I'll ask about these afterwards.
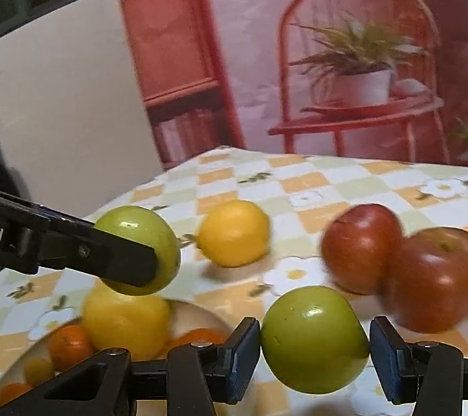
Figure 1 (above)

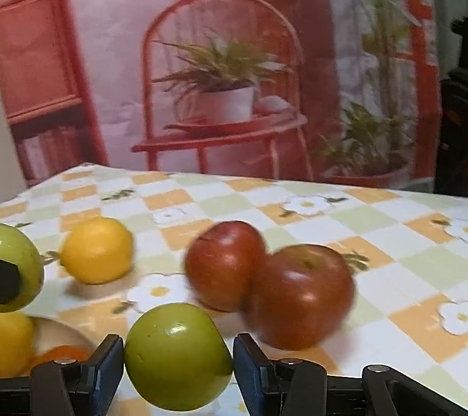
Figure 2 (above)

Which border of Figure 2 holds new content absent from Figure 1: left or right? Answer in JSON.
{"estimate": "right"}
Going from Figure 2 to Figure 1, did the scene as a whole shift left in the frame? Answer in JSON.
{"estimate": "no"}
